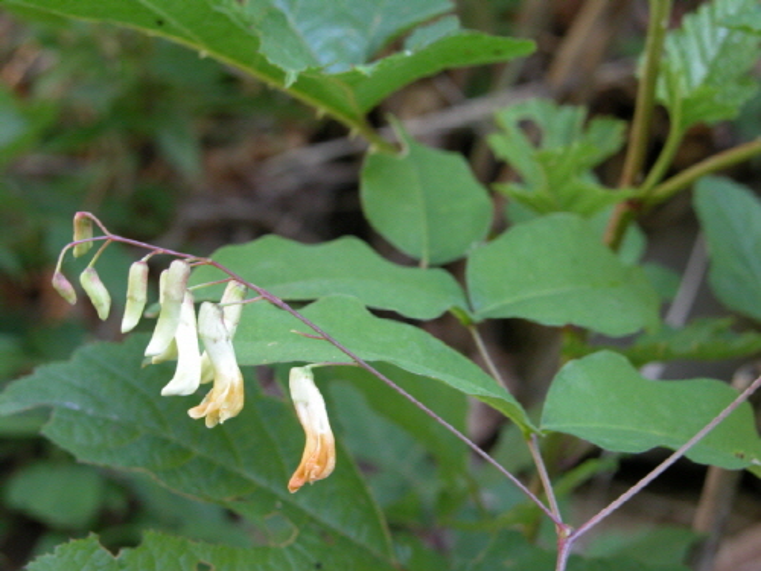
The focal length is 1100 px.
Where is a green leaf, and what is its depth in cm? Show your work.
Location: (366, 344)
Edge pixels: (241, 320), (524, 411)
Size in pixels = sqrt((524 - 241)**2 + (411 - 320)**2) = 297 px
Physical size ~ 3.7 cm
Distance from the camera = focal length * physical size / size in pixels = 1100 * 3.7 / 297 = 13.7 cm
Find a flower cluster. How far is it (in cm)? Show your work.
Location: (213, 341)
Edge pixels: (73, 244), (332, 457)
Size in pixels = sqrt((332 - 73)**2 + (457 - 244)**2) = 335 px
Physical size ~ 4.2 cm
Distance from the camera = focal length * physical size / size in pixels = 1100 * 4.2 / 335 = 13.8 cm
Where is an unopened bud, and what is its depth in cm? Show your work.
Location: (169, 306)
Edge pixels: (157, 354), (181, 261)
Size in pixels = sqrt((181 - 157)**2 + (354 - 261)**2) = 96 px
Physical size ~ 1.2 cm
Distance from the camera = focal length * physical size / size in pixels = 1100 * 1.2 / 96 = 13.8 cm
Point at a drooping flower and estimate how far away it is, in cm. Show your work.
Location: (312, 430)
Edge pixels: (305, 367), (315, 480)
Size in pixels = sqrt((315 - 305)**2 + (480 - 367)**2) = 113 px
Physical size ~ 1.4 cm
Distance from the camera = focal length * physical size / size in pixels = 1100 * 1.4 / 113 = 13.6 cm
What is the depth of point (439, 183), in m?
0.182
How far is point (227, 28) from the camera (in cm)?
15.7
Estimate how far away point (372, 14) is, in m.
0.176
